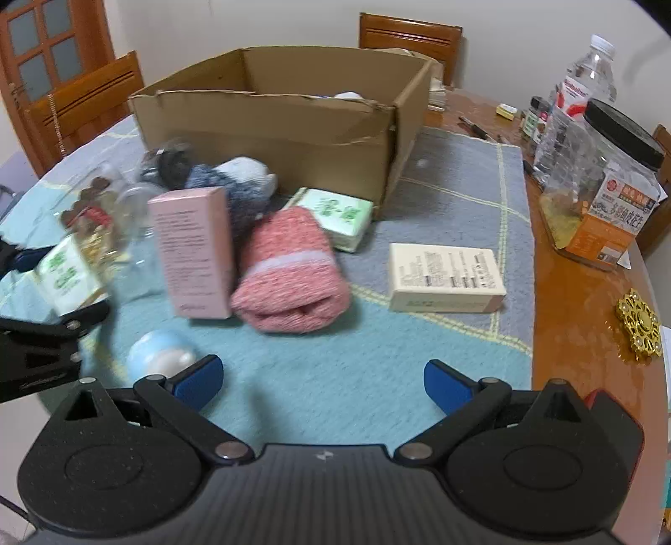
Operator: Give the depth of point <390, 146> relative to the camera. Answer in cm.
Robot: Around 19.9 cm.
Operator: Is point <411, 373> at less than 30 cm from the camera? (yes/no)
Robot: Yes.
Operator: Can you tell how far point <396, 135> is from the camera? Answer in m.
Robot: The depth is 0.193 m.
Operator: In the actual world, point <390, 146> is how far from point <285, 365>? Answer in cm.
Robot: Around 16.2 cm, point to point.
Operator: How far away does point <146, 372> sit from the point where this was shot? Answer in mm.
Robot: 134 mm or so.
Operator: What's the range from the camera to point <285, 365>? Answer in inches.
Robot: I'd estimate 7.2 in.
